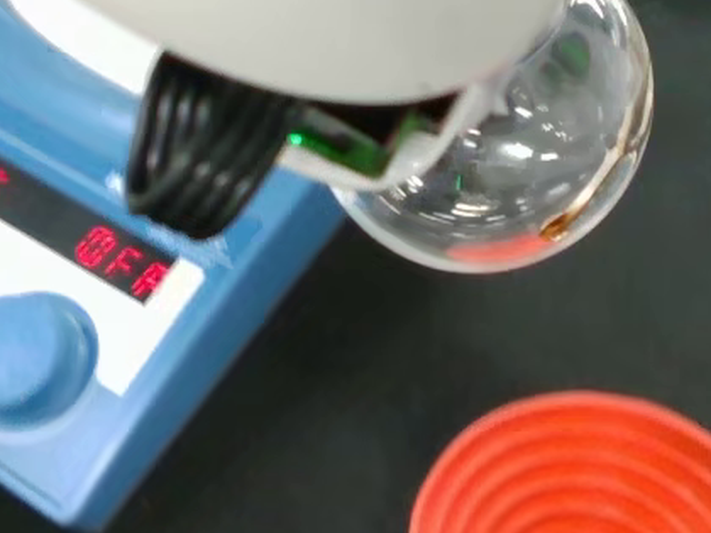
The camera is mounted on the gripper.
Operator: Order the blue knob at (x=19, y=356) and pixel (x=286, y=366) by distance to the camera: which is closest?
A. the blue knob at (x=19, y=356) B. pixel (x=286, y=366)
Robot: A. the blue knob at (x=19, y=356)
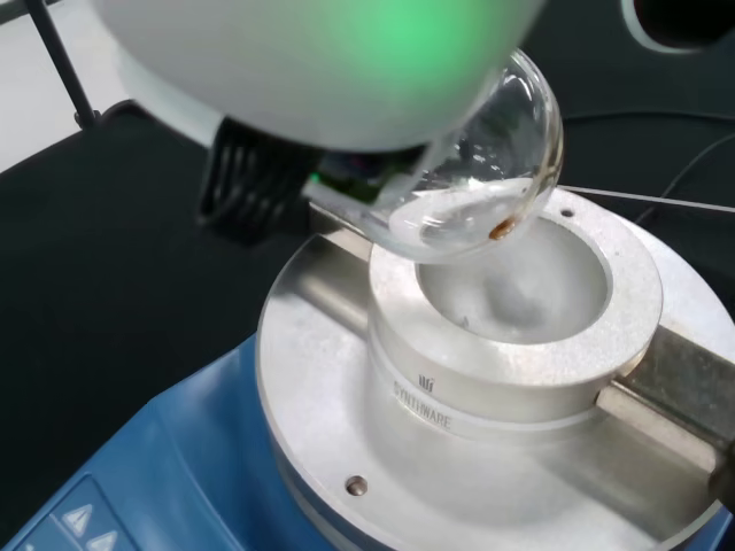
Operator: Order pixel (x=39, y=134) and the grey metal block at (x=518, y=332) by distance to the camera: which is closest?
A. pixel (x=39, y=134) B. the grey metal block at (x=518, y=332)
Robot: B. the grey metal block at (x=518, y=332)
